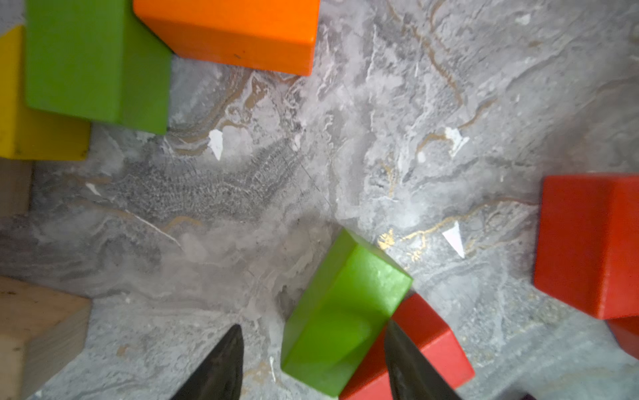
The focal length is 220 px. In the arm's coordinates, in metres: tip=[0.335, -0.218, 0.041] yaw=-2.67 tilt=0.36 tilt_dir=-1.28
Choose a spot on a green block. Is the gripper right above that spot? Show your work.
Green block: at (98, 63)
Where the gripper would land: (313, 331)
Gap right in the picture ≈ -0.069 m
Gap up in the picture ≈ 0.094 m
Picture right, in the arm's axes = (cos(yaw), sin(yaw)) = (cos(-2.67), sin(-2.67)) = (-0.891, -0.454)
Picture up, in the arm's axes = (-sin(yaw), cos(yaw)) = (0.454, -0.891)
Move = gap right * picture right + gap up * picture up = -0.069 * (-0.891, -0.454) + 0.094 * (0.454, -0.891) = (0.104, -0.052) m
New position = tip + move = (0.335, -0.218) + (0.104, -0.052) = (0.439, -0.270) m
Length of the move = sqrt(0.104^2 + (-0.052)^2) = 0.116 m
Lined up (within 0.02 m)? 0.116 >= 0.02, so no
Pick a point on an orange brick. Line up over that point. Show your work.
Orange brick: at (254, 34)
Where the gripper would land: (313, 331)
Gap right in the picture ≈ -0.020 m
Gap up in the picture ≈ 0.104 m
Picture right, in the arm's axes = (cos(yaw), sin(yaw)) = (cos(-2.67), sin(-2.67)) = (-0.891, -0.454)
Picture up, in the arm's axes = (-sin(yaw), cos(yaw)) = (0.454, -0.891)
Move = gap right * picture right + gap up * picture up = -0.020 * (-0.891, -0.454) + 0.104 * (0.454, -0.891) = (0.065, -0.084) m
New position = tip + move = (0.335, -0.218) + (0.065, -0.084) = (0.400, -0.302) m
Length of the move = sqrt(0.065^2 + (-0.084)^2) = 0.106 m
Lined up already (within 0.02 m)? 0.106 >= 0.02, so no
